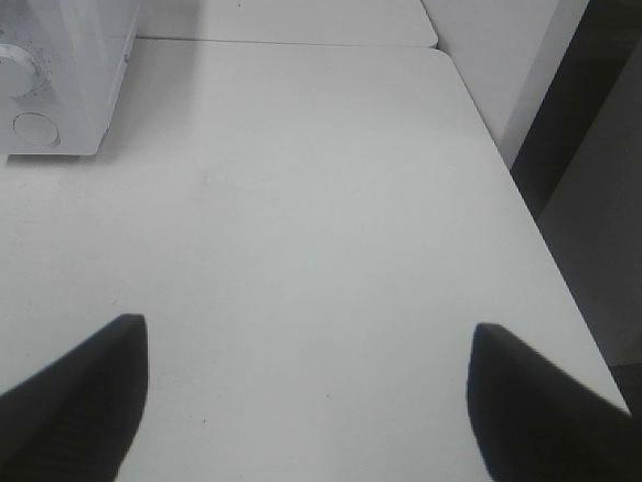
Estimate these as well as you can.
Operator: Please identify which of the surface at (550, 239) and the surface at (178, 260) is nearest the camera. Tell me briefly.
Robot: The surface at (178, 260).
Operator: From the camera's point of view, is the surface at (641, 84) more than 56 centimeters away?
Robot: Yes
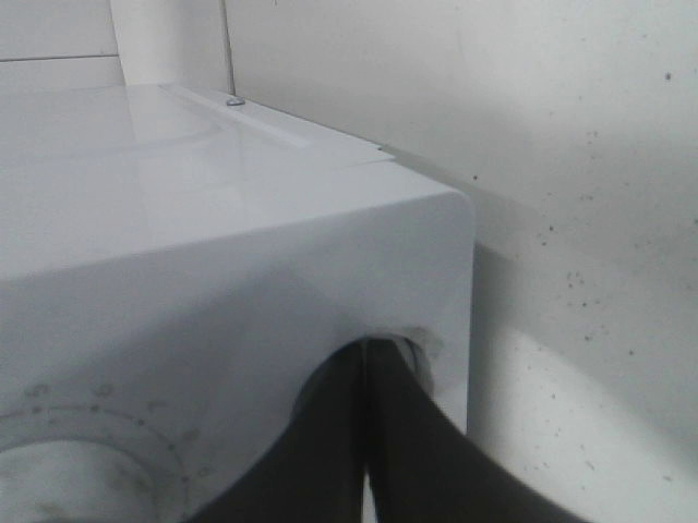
Operator: Please identify which of the surface at (507, 393) and the surface at (352, 320) is nearest the camera. Tell me briefly.
Robot: The surface at (352, 320).
Operator: From the camera's point of view, is the surface at (637, 216) more than 4 centimeters away?
Robot: Yes
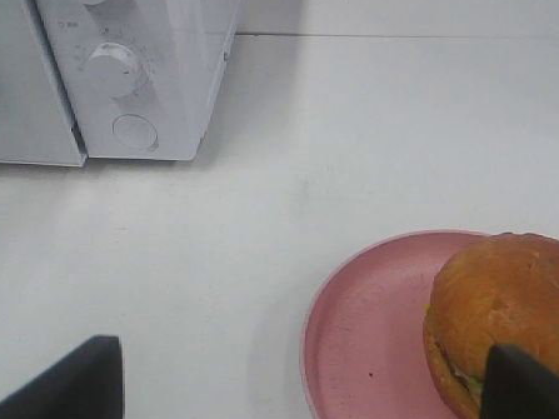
Operator: Please identify which of the surface at (364, 174) and the surface at (18, 310) is nearest the camera. Tell me briefly.
Robot: The surface at (18, 310).
Operator: From the camera's point of view, is the surface at (26, 188) more than 110 centimeters away?
Robot: No
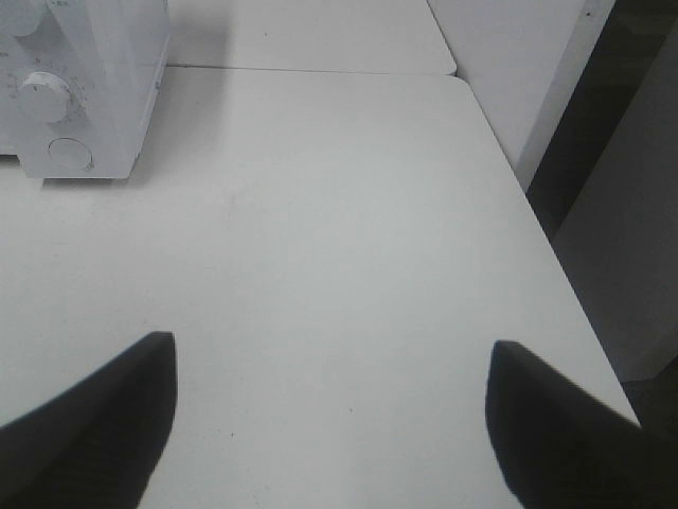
Operator: Please identify which of the surface at (506, 214) and the surface at (434, 122) is nearest the camera. Tell me briefly.
Robot: The surface at (506, 214).
Operator: From the camera's point of view, is the surface at (480, 370) more than 20 centimeters away?
Robot: Yes
